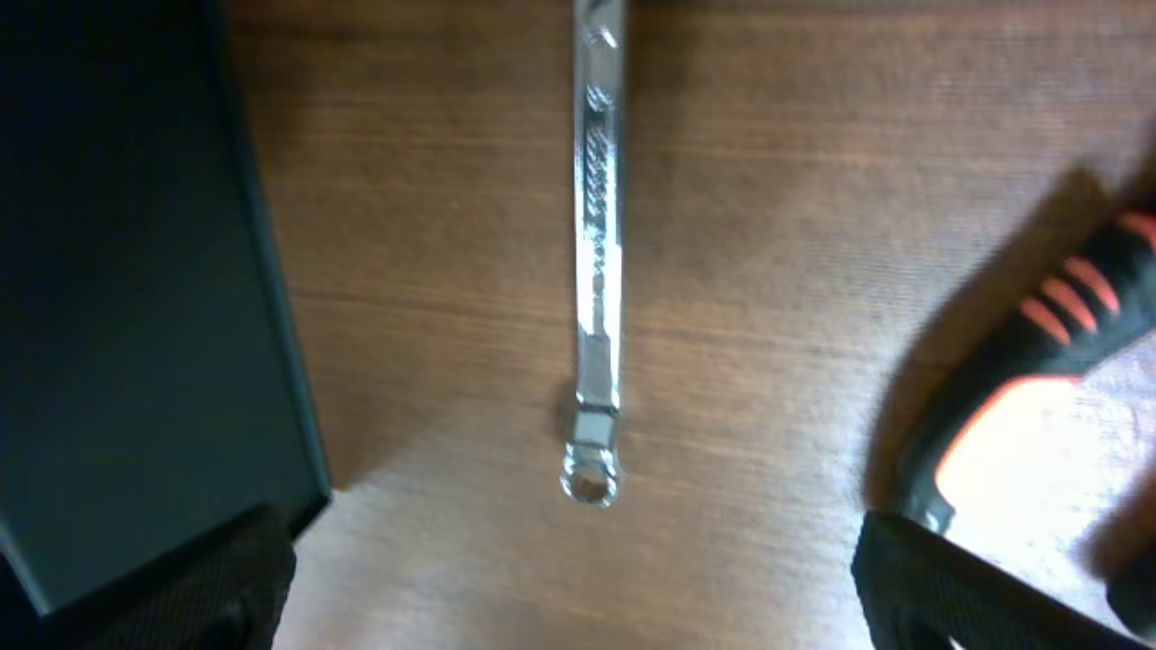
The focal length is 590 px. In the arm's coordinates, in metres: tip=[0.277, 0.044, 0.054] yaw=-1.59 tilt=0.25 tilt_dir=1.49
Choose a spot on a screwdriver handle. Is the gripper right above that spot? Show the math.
Screwdriver handle: at (1086, 315)
Going straight down, the gripper lands at: (636, 360)
Gap right in the image ≈ 0.084 m
Gap up in the image ≈ 0.030 m
Image right, in the arm's axes = (cos(yaw), sin(yaw)) = (cos(-1.59), sin(-1.59)) = (-0.019, -1.000)
Image up, in the arm's axes = (-sin(yaw), cos(yaw)) = (1.000, -0.019)
Move = gap right × image right + gap up × image up = 0.084 × (-0.019, -1.000) + 0.030 × (1.000, -0.019) = (0.028, -0.085) m
Target = tip + move = (0.277, 0.044) + (0.028, -0.085) = (0.305, -0.041) m
Length of the move = √(0.028² + (-0.085)²) = 0.089 m
Lined up (within 0.02 m)? 0.089 ≥ 0.02, so no
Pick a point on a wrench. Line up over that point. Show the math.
Wrench: at (591, 470)
Going straight down, the gripper lands at: (636, 360)
Gap right in the image ≈ -0.011 m
Gap up in the image ≈ -0.038 m
Image right, in the arm's axes = (cos(yaw), sin(yaw)) = (cos(-1.59), sin(-1.59)) = (-0.019, -1.000)
Image up, in the arm's axes = (-sin(yaw), cos(yaw)) = (1.000, -0.019)
Move = gap right × image right + gap up × image up = -0.011 × (-0.019, -1.000) + (-0.038) × (1.000, -0.019) = (-0.038, 0.012) m
Target = tip + move = (0.277, 0.044) + (-0.038, 0.012) = (0.239, 0.056) m
Length of the move = √((-0.038)² + 0.012²) = 0.040 m
Lined up before moving (within 0.02 m)? 0.040 ≥ 0.02, so no
